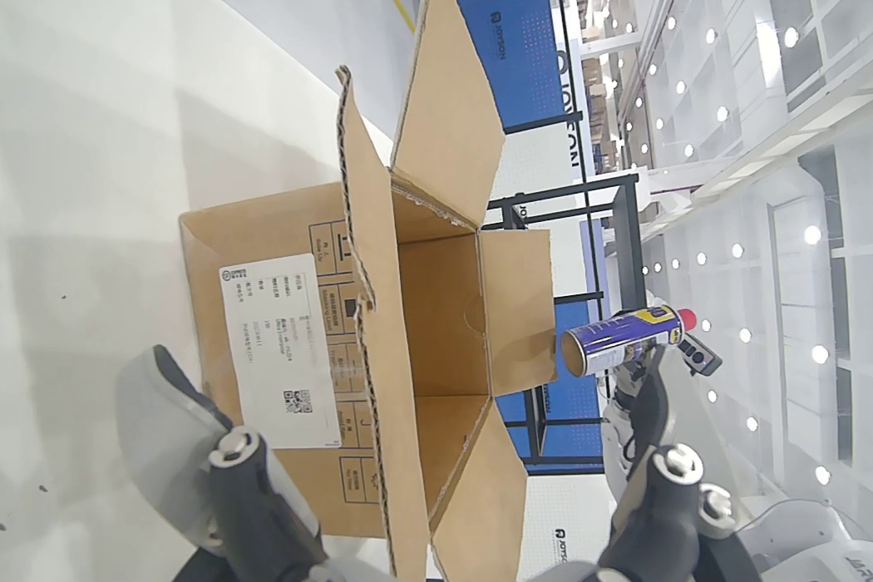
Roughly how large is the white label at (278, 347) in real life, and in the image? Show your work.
Physical span ≈ 12.8 cm
Edge pixels: (265, 260), (294, 447)
Span in the image = √((294 - 265)² + (447 - 260)²) = 189 px
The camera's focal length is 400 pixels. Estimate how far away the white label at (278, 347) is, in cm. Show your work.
Distance = focal length · physical span / span in the image = 400 · 12.8 / 189 = 27.1 cm
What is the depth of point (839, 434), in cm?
399.6
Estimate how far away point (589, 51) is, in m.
4.772
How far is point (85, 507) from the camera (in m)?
0.204
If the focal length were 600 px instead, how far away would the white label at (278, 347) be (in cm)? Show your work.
Distance = focal length · physical span / span in the image = 600 · 12.8 / 189 = 40.6 cm
